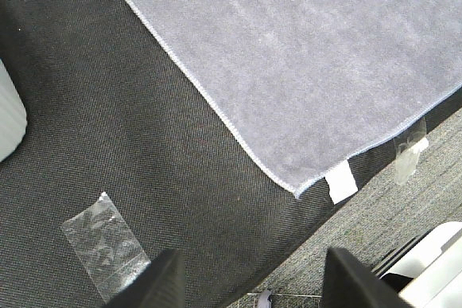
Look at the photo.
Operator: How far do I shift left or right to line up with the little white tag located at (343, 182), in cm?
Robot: About 8.4 cm to the right.
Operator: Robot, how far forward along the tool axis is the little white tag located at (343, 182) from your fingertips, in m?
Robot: Looks like 0.222 m.
